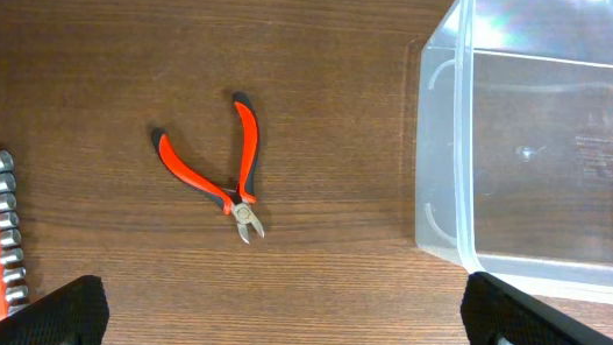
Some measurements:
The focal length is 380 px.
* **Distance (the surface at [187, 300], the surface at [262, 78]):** 7in
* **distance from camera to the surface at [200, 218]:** 11in
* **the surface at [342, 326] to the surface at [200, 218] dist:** 5in
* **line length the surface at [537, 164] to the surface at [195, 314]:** 11in
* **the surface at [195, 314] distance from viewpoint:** 11in
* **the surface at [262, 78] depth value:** 12in
